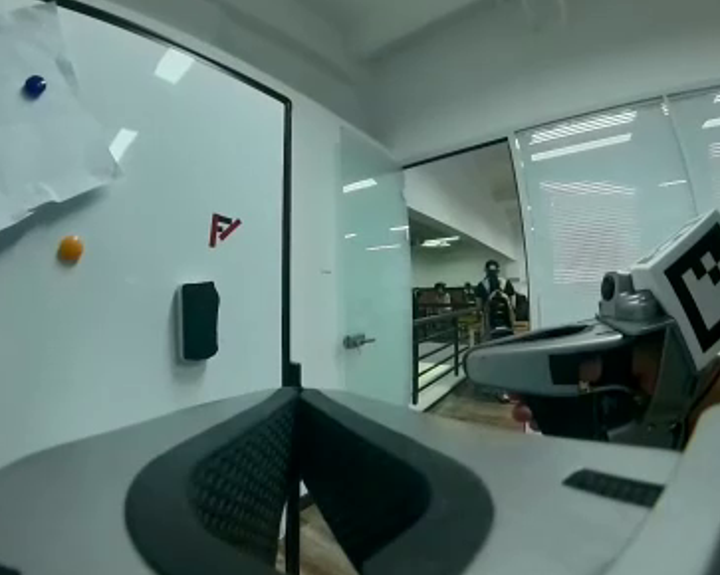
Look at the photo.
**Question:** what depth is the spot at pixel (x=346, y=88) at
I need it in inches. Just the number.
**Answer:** 88

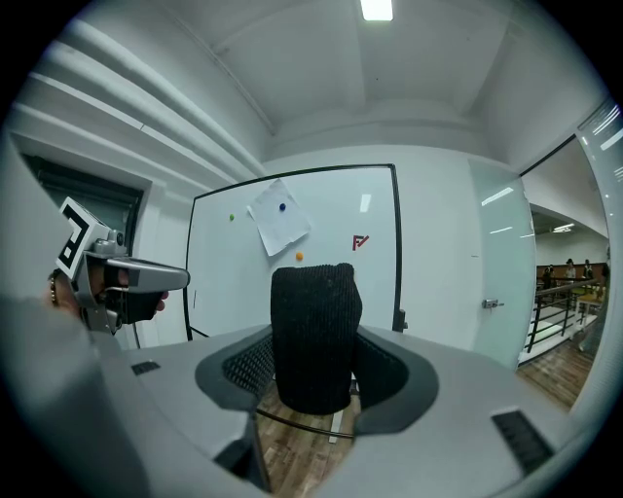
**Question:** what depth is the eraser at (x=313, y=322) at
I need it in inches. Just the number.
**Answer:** 3

